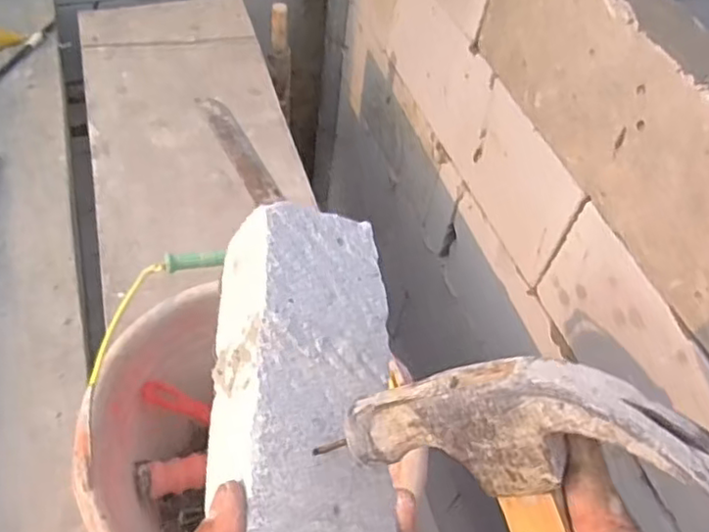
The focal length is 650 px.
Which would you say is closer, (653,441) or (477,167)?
(653,441)

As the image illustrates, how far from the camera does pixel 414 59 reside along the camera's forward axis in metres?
1.237

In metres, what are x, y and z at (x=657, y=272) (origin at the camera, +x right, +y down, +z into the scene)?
(0.333, 0.008, 0.753)

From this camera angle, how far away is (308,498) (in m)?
0.281

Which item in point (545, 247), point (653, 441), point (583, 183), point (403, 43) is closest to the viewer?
point (653, 441)

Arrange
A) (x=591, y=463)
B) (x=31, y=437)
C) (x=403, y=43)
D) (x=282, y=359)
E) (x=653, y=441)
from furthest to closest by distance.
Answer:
(x=403, y=43) → (x=31, y=437) → (x=282, y=359) → (x=591, y=463) → (x=653, y=441)

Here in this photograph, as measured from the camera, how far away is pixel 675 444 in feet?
0.706

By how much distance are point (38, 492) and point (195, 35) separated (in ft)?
2.741

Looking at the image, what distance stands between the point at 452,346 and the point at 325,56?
0.816 metres

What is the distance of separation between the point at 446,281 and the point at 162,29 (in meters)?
0.710

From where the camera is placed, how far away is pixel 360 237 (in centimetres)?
37.4

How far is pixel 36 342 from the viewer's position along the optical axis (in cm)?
75.1

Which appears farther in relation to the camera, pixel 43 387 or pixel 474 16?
pixel 474 16

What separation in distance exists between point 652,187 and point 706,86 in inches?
4.81

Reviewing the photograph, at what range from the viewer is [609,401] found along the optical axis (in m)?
0.224

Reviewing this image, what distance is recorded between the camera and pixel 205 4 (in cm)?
122.6

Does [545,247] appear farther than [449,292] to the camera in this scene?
No

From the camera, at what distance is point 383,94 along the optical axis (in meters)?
1.420

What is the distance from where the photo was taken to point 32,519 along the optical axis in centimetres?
63.1

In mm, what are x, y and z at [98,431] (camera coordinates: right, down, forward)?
(-203, 131, 500)

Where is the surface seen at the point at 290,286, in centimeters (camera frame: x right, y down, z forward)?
(-3.2, 1.0, 32.5)

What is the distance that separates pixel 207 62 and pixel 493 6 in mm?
477

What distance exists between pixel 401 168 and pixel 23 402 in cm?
91.5
